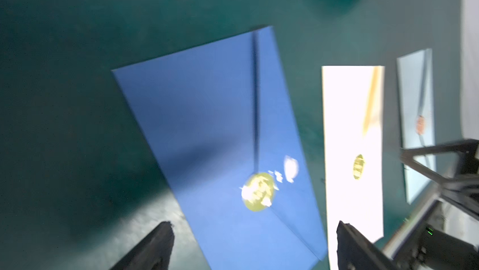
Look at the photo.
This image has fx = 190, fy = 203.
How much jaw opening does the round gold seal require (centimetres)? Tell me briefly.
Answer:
About 3.0 cm, judging by the image.
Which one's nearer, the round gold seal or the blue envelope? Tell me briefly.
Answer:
Pretty sure it's the blue envelope.
